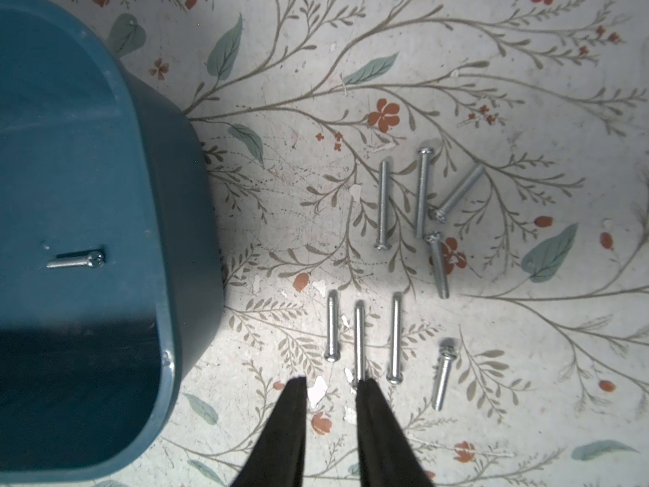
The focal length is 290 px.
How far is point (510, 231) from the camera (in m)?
0.148
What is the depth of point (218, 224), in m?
0.164
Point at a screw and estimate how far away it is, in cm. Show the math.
Location: (438, 214)
Opposite edges: (436, 220), (481, 163)
Apparent span = √((481 − 436)² + (220 − 163)²) = 73 px
Actual span ≈ 3.5 cm
Depth = focal length × actual span ÷ apparent span = 290 × 3.5 ÷ 73 = 13.9 cm
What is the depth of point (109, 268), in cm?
17.0
